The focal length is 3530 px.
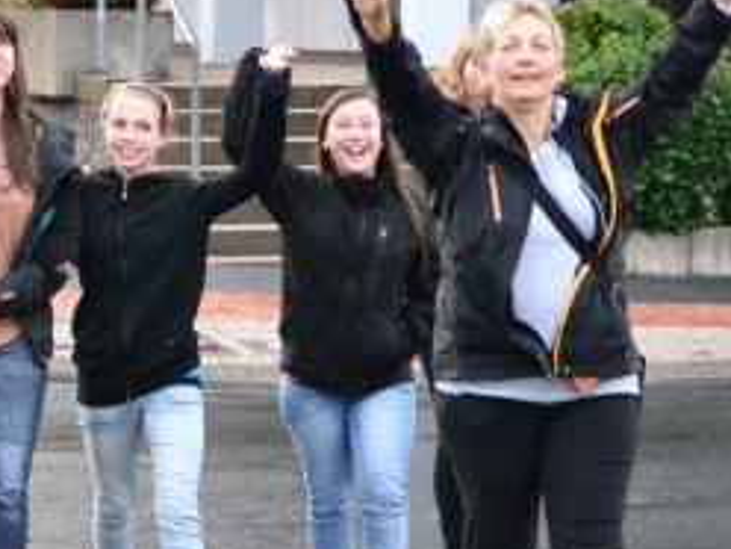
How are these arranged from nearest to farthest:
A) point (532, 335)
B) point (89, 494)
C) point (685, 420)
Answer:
point (532, 335)
point (89, 494)
point (685, 420)

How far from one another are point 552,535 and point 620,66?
14827 millimetres

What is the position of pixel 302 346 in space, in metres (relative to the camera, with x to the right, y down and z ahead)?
(-0.18, 0.20, 9.83)

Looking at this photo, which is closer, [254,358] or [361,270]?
[361,270]

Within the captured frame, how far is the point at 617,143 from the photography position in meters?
8.32

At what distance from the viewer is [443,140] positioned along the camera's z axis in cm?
835

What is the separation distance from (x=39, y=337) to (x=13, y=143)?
517 mm

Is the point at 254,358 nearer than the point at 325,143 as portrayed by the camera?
No

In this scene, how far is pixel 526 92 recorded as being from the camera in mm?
8214

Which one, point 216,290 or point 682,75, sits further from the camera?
point 216,290

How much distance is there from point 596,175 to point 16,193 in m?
1.72

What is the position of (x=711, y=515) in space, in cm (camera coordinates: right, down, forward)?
(125, 86, 1277)

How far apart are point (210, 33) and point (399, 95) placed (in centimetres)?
2394

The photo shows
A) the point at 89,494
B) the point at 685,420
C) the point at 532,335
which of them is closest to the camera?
the point at 532,335

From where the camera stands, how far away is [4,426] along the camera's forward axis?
9.25 metres

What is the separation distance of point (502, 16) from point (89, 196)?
5.10ft

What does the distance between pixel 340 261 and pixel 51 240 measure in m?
0.96

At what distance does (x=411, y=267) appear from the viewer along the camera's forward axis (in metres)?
9.95

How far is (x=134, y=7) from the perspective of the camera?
26033 mm

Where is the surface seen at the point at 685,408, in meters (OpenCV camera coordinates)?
(1.52, 0.64, 16.86)

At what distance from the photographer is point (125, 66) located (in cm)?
2560

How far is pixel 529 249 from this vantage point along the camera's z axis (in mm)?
8179

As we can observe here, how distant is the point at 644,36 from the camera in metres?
24.5
